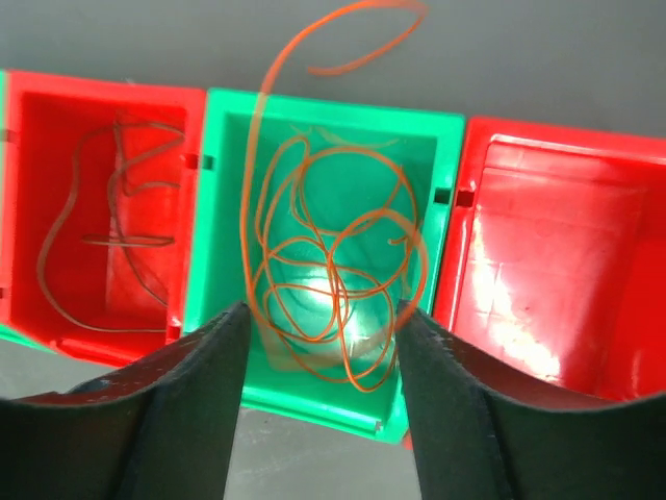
side offset from the gripper to the adjoining green bin located at (x=421, y=141): Right 4.5 centimeters.
remaining TCP advance to the adjoining green bin located at (x=421, y=141): 7.9 centimeters.
